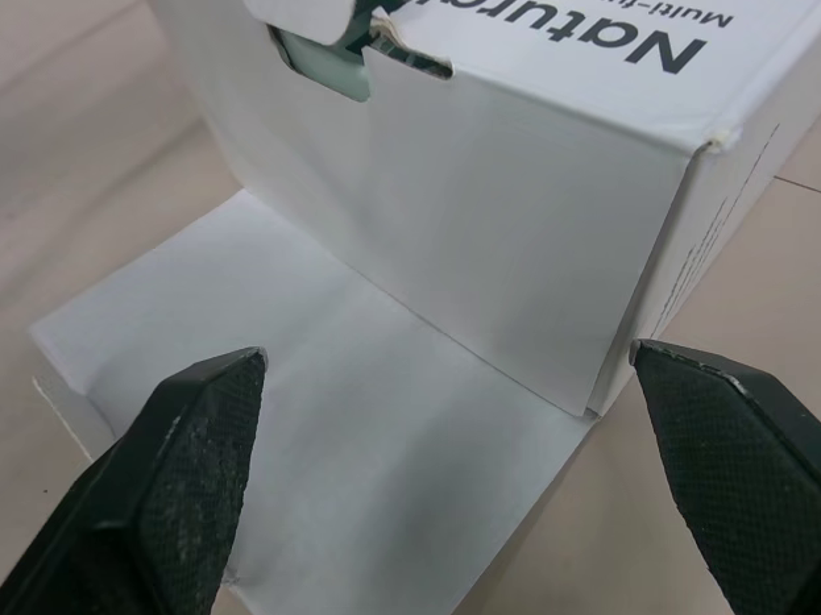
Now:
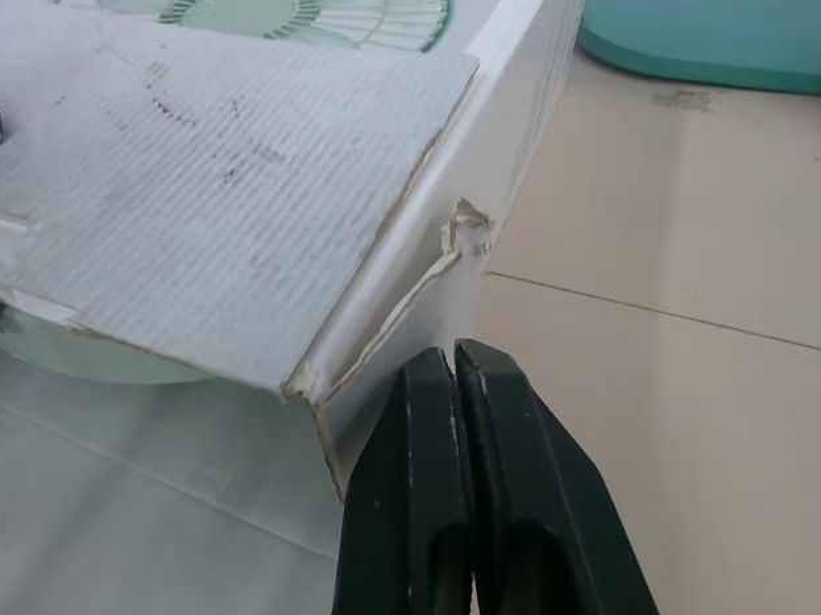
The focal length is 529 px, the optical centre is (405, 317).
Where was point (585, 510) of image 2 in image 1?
on the gripper
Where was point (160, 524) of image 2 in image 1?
[409, 353]
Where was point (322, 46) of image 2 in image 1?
out of view
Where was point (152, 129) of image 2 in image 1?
out of view
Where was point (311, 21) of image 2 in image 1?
out of view
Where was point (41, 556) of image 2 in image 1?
[309, 352]
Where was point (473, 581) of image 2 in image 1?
on the gripper
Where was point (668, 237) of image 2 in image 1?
out of view
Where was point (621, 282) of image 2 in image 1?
out of view
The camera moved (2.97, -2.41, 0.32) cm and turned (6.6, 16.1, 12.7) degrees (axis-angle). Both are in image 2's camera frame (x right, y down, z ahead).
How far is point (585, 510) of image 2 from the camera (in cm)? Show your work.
In image 1: it moves with the camera, so can't triangulate
Depth by eye ≈ 6.2 cm
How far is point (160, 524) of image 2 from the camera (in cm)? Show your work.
In image 1: (409, 353)
Lens distortion: small
With the camera's turn undone = (409, 353) rotated by (-6.6, -16.1, -12.7) degrees = (272, 433)
Disparity in x = 272 − 160 = 112 px
Pixels from centre = 272 − 405 = -133 px
Depth = (focal length × move right − pixels from centre × move ahead) / disparity = (529 × 2.97 − (-133) × 0.32) / 112 = (1571.13 − (-42.56)) / 112 = 1613.69 / 112 = 14.4 cm
